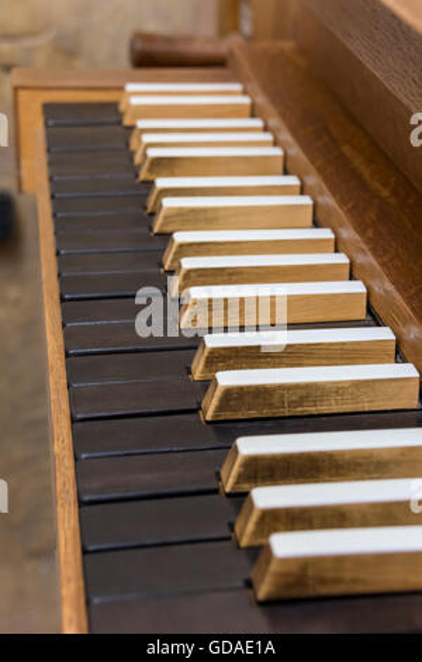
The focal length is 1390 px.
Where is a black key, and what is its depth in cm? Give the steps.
Location: (166, 571)
Endpoints: (86, 578), (252, 561)
Size in the image = √((252 - 86)² + (578 - 561)²) = 167 px
Physical size ≈ 5.3 cm
Depth = focal length · physical size / size in the image = 1390 · 5.3 / 167 = 44.1 cm
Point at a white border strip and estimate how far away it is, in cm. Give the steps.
Location: (298, 337)
Endpoints: (204, 341), (393, 334)
Size in the image = √((393 - 204)² + (341 - 334)²) = 189 px
Physical size ≈ 7.1 cm
Depth = focal length · physical size / size in the image = 1390 · 7.1 / 189 = 52.2 cm
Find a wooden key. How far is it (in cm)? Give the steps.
Location: (291, 350)
Endpoints: (194, 357), (394, 342)
Size in the image = √((394 - 194)² + (357 - 342)²) = 201 px
Physical size ≈ 7.5 cm
Depth = focal length · physical size / size in the image = 1390 · 7.5 / 201 = 51.9 cm
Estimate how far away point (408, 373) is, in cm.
50.8
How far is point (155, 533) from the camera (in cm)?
44.9
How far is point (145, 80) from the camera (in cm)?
76.7
